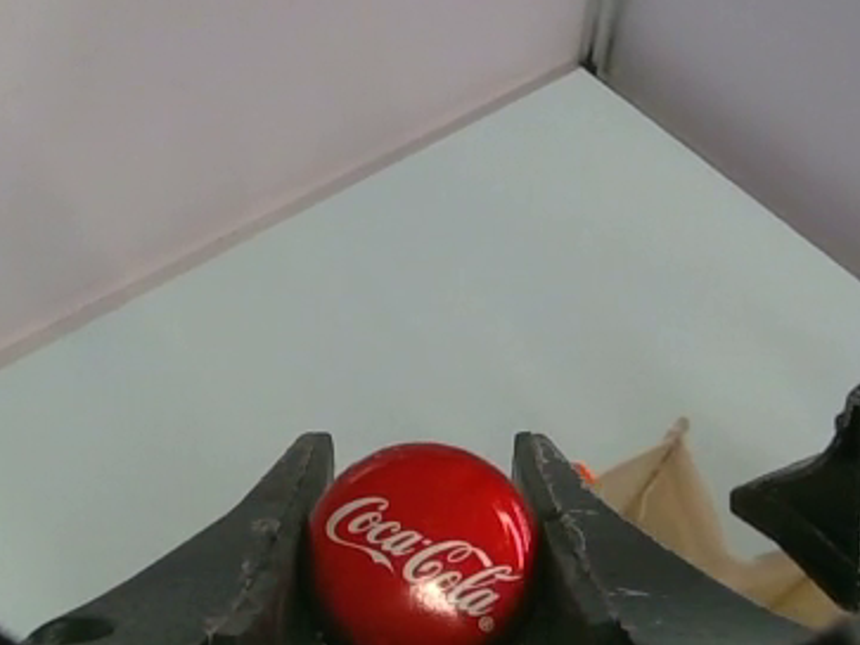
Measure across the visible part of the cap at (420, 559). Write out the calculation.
Real span: about 2.2 cm
Opposite edges: (311, 559), (531, 559)
Span in the image = 531 - 311 = 220 px
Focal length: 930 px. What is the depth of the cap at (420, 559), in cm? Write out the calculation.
Depth = focal length * real span / span in the image = 930 * 2.2 / 220 = 9.3 cm
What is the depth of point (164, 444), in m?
0.747
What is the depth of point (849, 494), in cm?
36.4
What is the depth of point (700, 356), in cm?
79.9
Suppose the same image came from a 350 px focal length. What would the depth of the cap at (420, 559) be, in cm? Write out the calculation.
Depth = focal length * real span / span in the image = 350 * 2.2 / 220 = 3.5 cm
